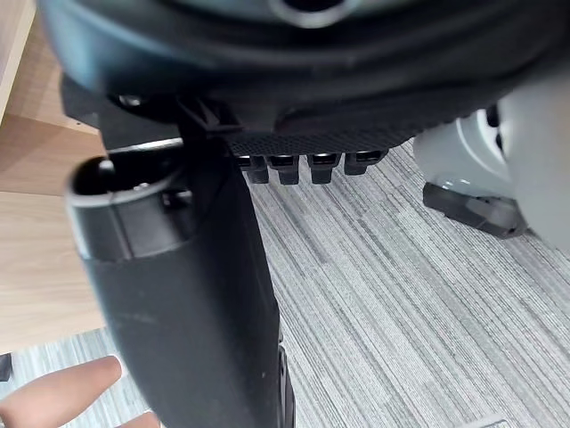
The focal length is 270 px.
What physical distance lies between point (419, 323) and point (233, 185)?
0.627 m

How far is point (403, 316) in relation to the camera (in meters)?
0.586

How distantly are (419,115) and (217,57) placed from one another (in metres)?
0.042

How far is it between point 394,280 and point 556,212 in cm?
51.7

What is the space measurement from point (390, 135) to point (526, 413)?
68.7 cm

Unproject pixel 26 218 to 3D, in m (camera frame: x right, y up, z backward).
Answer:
(-0.741, -0.002, -0.736)

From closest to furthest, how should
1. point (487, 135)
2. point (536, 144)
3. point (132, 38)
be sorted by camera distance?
point (132, 38) → point (536, 144) → point (487, 135)

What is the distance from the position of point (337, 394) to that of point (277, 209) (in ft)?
1.610

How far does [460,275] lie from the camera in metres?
0.535

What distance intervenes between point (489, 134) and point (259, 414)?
0.513ft

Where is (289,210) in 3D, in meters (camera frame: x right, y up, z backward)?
(-0.007, 0.018, -0.736)

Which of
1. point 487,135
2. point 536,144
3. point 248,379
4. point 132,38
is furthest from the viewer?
point 487,135

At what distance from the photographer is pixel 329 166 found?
113 mm

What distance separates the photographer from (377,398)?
0.611 m

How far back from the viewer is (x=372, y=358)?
619mm

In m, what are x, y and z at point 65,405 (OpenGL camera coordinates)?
(-0.571, -0.473, -0.657)

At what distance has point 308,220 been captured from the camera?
0.705 m

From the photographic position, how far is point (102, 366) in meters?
0.769

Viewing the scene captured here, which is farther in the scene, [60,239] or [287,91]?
[60,239]

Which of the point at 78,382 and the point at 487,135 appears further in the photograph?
the point at 78,382

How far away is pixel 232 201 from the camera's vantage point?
0.200 ft

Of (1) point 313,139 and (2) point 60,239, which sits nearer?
(1) point 313,139

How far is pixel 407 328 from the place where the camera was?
582 millimetres
